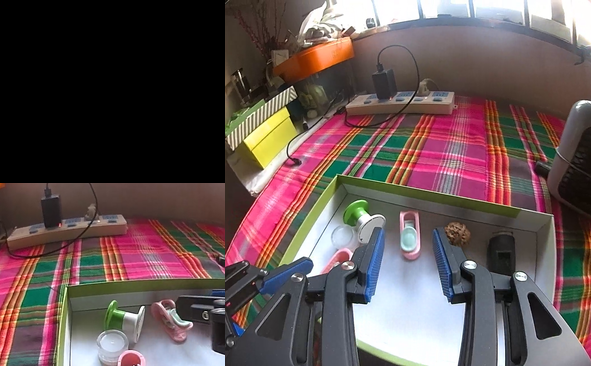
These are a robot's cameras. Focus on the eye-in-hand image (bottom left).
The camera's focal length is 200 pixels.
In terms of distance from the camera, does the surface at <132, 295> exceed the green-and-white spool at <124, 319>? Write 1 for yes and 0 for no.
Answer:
1
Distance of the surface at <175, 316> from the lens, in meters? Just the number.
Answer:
0.175
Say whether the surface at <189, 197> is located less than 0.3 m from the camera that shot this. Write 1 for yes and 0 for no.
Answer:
0
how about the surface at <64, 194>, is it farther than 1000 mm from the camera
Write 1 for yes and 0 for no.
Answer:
0
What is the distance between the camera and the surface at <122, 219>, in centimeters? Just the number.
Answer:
42.4
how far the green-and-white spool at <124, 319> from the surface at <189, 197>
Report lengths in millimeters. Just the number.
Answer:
483
